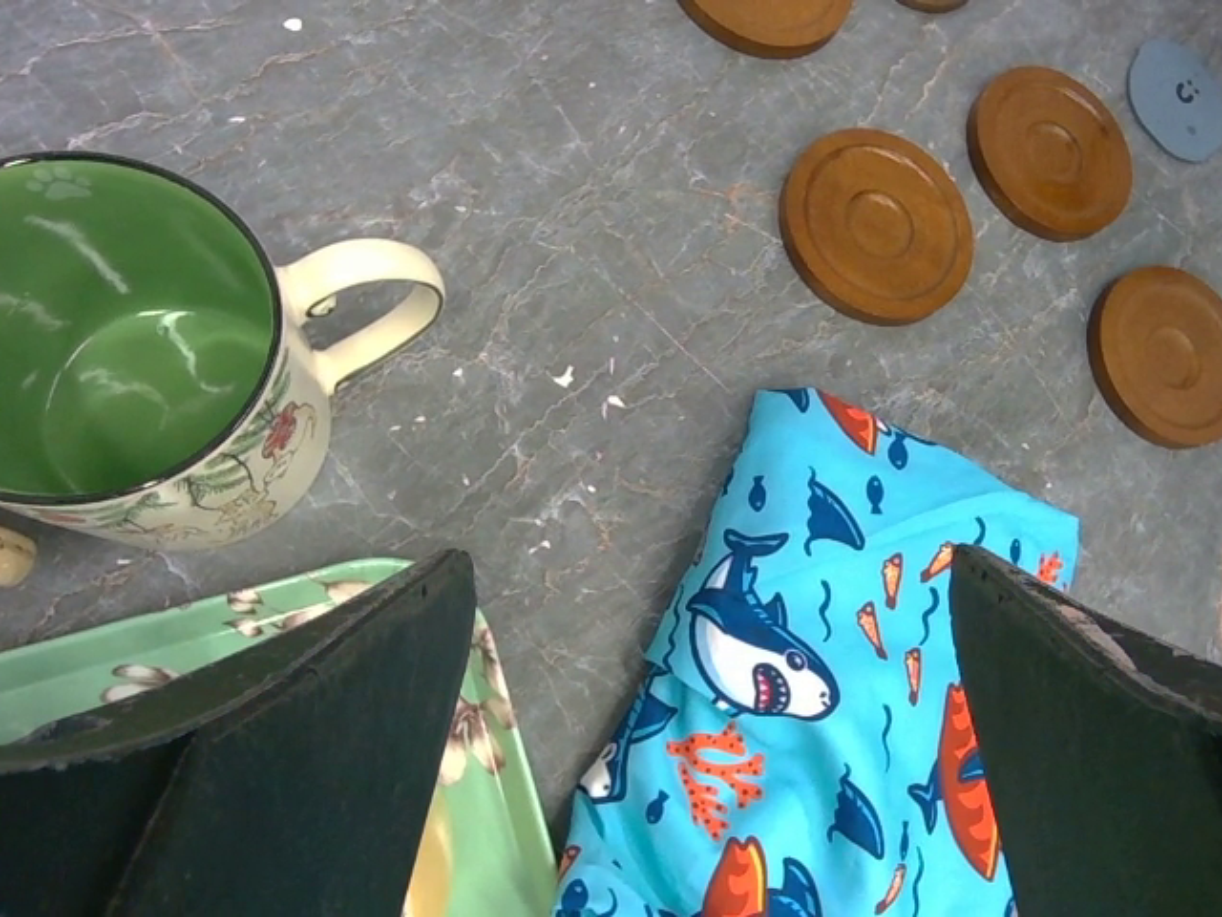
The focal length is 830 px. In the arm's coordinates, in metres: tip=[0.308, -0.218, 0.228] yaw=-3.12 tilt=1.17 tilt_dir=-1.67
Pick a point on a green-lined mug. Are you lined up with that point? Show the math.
Green-lined mug: at (117, 383)
Going straight down, the gripper lands at: (566, 637)
Error right in the picture ≈ -0.176 m
Error up in the picture ≈ 0.091 m
Picture right, in the arm's axes = (cos(yaw), sin(yaw)) = (cos(-3.12), sin(-3.12)) = (-1.000, -0.022)
Picture up, in the arm's axes = (-sin(yaw), cos(yaw)) = (0.022, -1.000)
Move = error right × picture right + error up × picture up = -0.176 × (-1.000, -0.022) + 0.091 × (0.022, -1.000) = (0.178, -0.087) m
Target = tip + move = (0.308, -0.218) + (0.178, -0.087) = (0.486, -0.305) m
Length of the move = √(0.178² + (-0.087)²) = 0.198 m
Lined up (within 0.02 m)? 0.198 ≥ 0.02, so no
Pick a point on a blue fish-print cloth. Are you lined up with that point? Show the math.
Blue fish-print cloth: at (774, 803)
Going straight down, the gripper lands at: (566, 637)
Error right in the picture ≈ 0.082 m
Error up in the picture ≈ -0.066 m
Picture right, in the arm's axes = (cos(yaw), sin(yaw)) = (cos(-3.12), sin(-3.12)) = (-1.000, -0.022)
Picture up, in the arm's axes = (-sin(yaw), cos(yaw)) = (0.022, -1.000)
Move = error right × picture right + error up × picture up = 0.082 × (-1.000, -0.022) + (-0.066) × (0.022, -1.000) = (-0.083, 0.064) m
Target = tip + move = (0.308, -0.218) + (-0.083, 0.064) = (0.225, -0.154) m
Length of the move = √((-0.083)² + 0.064²) = 0.105 m
Lined up (within 0.02 m)? 0.105 ≥ 0.02, so no
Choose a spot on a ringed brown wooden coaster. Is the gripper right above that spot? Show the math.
Ringed brown wooden coaster: at (1051, 153)
Going straight down, the gripper lands at: (566, 637)
Error right in the picture ≈ 0.269 m
Error up in the picture ≈ 0.283 m
Picture right, in the arm's axes = (cos(yaw), sin(yaw)) = (cos(-3.12), sin(-3.12)) = (-1.000, -0.022)
Picture up, in the arm's axes = (-sin(yaw), cos(yaw)) = (0.022, -1.000)
Move = error right × picture right + error up × picture up = 0.269 × (-1.000, -0.022) + 0.283 × (0.022, -1.000) = (-0.263, -0.289) m
Target = tip + move = (0.308, -0.218) + (-0.263, -0.289) = (0.045, -0.507) m
Length of the move = √((-0.263)² + (-0.289)²) = 0.391 m
Lined up (within 0.02 m)? 0.391 ≥ 0.02, so no
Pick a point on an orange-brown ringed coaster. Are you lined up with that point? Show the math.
Orange-brown ringed coaster: at (875, 224)
Going straight down, the gripper lands at: (566, 637)
Error right in the picture ≈ 0.151 m
Error up in the picture ≈ 0.216 m
Picture right, in the arm's axes = (cos(yaw), sin(yaw)) = (cos(-3.12), sin(-3.12)) = (-1.000, -0.022)
Picture up, in the arm's axes = (-sin(yaw), cos(yaw)) = (0.022, -1.000)
Move = error right × picture right + error up × picture up = 0.151 × (-1.000, -0.022) + 0.216 × (0.022, -1.000) = (-0.146, -0.219) m
Target = tip + move = (0.308, -0.218) + (-0.146, -0.219) = (0.162, -0.437) m
Length of the move = √((-0.146)² + (-0.219)²) = 0.263 m
Lined up (within 0.02 m)? 0.263 ≥ 0.02, so no
